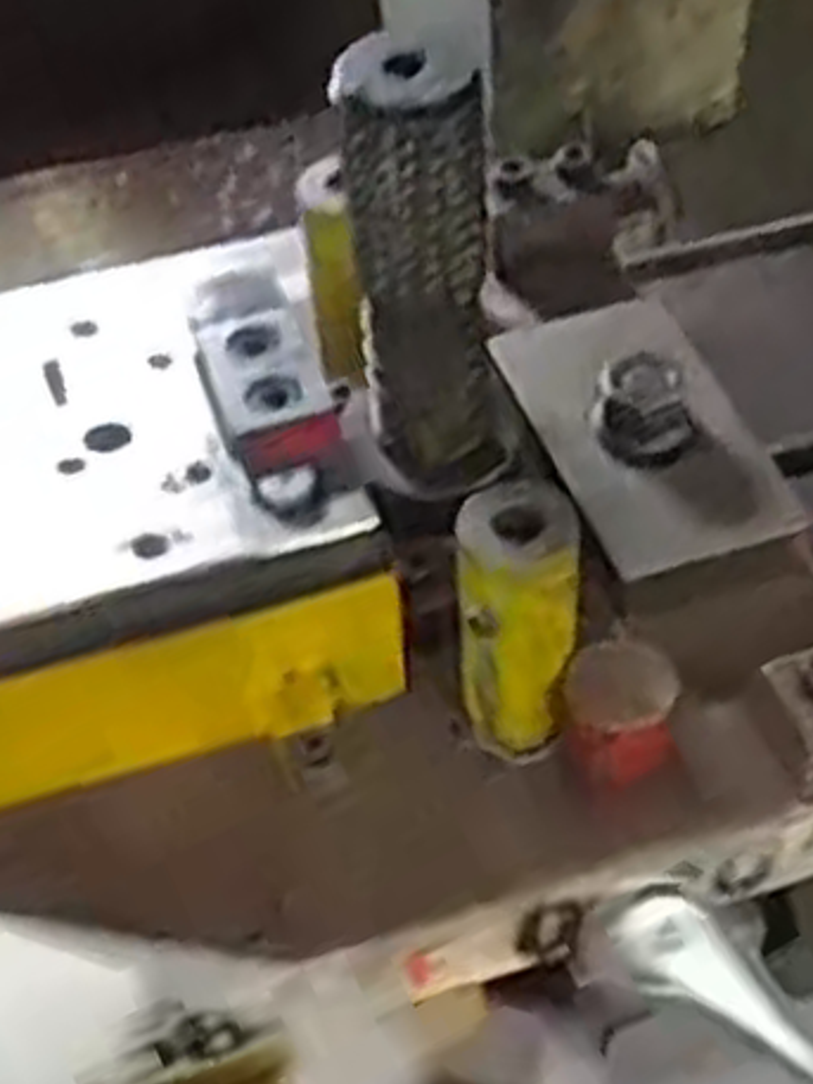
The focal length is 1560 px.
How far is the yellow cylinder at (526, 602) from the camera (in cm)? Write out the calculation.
Endpoints: (517, 479), (517, 759)
Physical size ≈ 9.6 cm
Apparent size = 759 - 479 = 280 px
Distance = focal length × physical size / apparent size = 1560 × 9.6 / 280 = 53.5 cm
